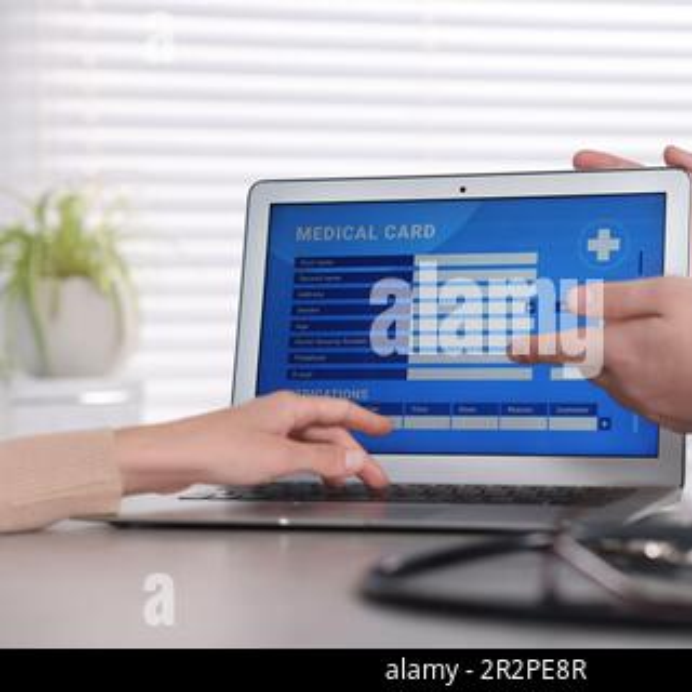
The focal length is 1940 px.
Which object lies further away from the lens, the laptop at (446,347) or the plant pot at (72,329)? The plant pot.
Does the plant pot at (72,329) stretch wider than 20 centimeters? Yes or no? No.
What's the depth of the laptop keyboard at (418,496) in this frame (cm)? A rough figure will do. Approximately 114 centimeters.
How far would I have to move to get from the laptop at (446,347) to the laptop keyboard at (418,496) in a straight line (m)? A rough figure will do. Approximately 0.13 meters.
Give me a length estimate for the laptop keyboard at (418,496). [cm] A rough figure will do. Approximately 26 centimeters.
